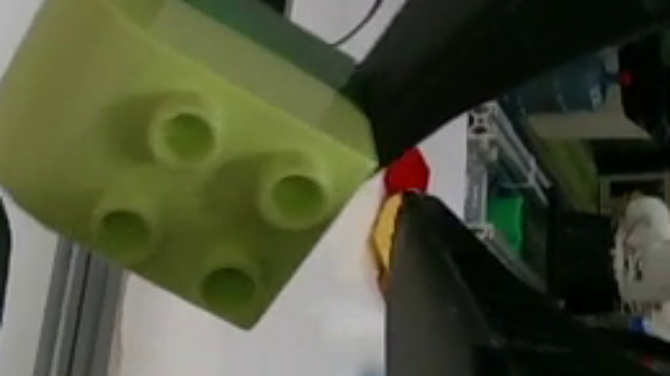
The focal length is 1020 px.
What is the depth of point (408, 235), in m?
0.135
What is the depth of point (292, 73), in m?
0.145
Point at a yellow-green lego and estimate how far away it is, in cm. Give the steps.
Location: (166, 142)
Edge pixels: (13, 57), (324, 228)
Apparent size = sqrt((324 - 13)^2 + (228 - 57)^2) = 355 px
Real size ≈ 4.8 cm
Distance from the camera = focal length * real size / apparent size = 1020 * 4.8 / 355 = 13.8 cm
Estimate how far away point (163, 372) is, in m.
0.469
